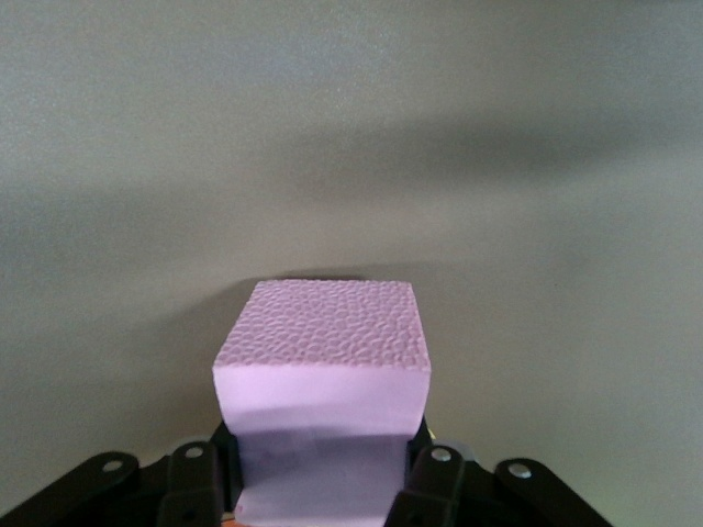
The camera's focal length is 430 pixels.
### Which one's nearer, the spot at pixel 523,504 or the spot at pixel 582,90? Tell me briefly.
Should be the spot at pixel 523,504.

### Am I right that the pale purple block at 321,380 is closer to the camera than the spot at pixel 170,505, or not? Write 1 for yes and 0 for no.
0

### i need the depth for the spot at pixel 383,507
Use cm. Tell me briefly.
14 cm, roughly.

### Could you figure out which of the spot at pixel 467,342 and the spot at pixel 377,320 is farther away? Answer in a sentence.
That would be the spot at pixel 467,342.

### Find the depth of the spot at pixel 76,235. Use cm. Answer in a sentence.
It's roughly 16 cm from the lens.

